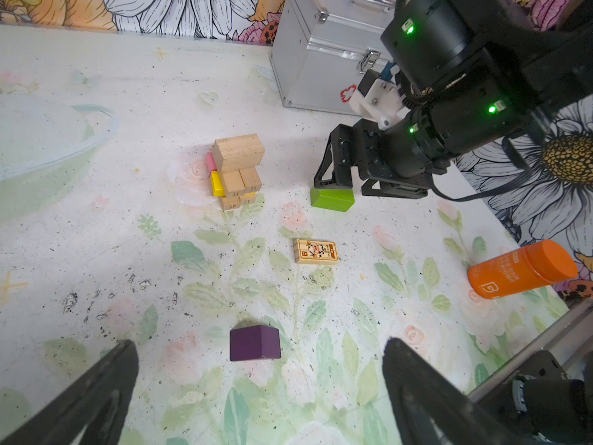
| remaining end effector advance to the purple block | 12 cm |
